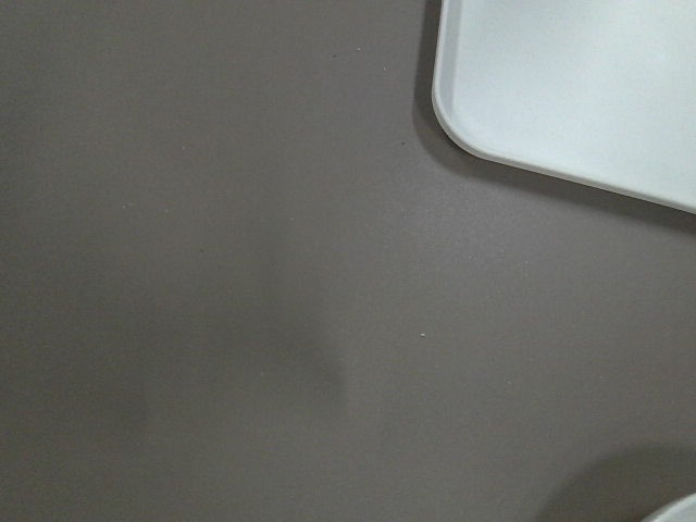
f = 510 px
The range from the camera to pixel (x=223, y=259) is 23 cm.
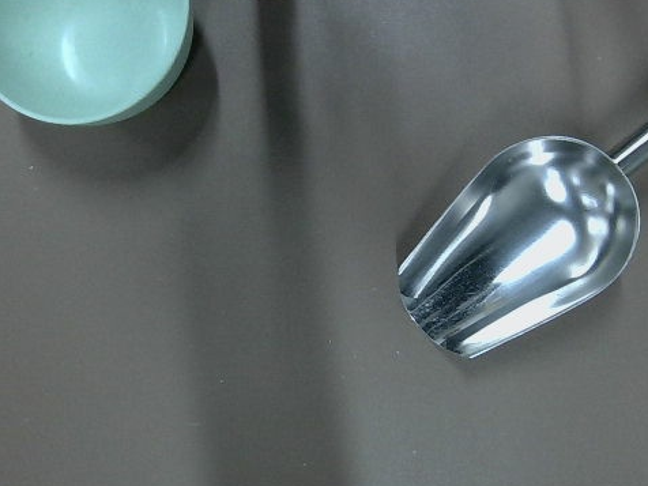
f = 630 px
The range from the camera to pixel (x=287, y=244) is 41 cm.
